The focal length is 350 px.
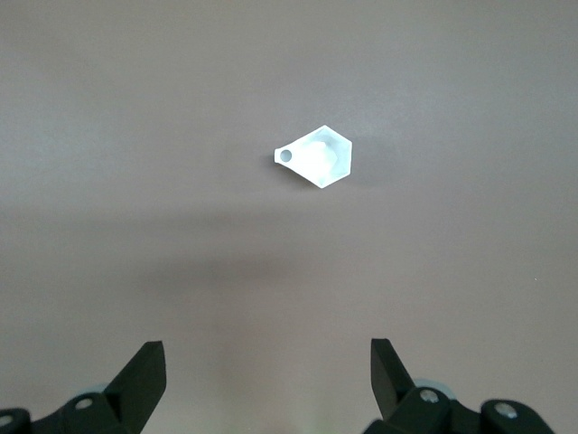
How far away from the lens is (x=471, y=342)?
0.623 metres

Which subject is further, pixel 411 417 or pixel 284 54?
pixel 284 54

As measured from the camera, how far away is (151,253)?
0.625 metres

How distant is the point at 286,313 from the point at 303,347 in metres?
0.073

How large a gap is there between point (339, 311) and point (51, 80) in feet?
2.090

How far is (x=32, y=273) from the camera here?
0.643 m

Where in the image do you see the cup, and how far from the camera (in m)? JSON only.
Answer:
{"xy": [317, 157], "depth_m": 0.571}

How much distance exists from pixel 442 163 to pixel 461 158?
0.030m

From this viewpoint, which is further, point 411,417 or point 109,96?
point 109,96

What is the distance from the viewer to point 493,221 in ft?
1.930

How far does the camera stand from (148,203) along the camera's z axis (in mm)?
611

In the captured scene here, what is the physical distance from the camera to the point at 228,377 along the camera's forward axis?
0.654m

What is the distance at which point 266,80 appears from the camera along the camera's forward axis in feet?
1.887

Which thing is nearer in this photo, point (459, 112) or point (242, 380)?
point (459, 112)

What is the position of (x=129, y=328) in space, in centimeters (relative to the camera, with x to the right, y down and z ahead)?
(-30.1, 20.5, 64.7)

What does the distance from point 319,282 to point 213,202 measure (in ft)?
0.765

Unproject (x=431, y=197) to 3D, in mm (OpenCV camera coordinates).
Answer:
(237, -35, 591)

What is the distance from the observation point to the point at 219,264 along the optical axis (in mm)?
623
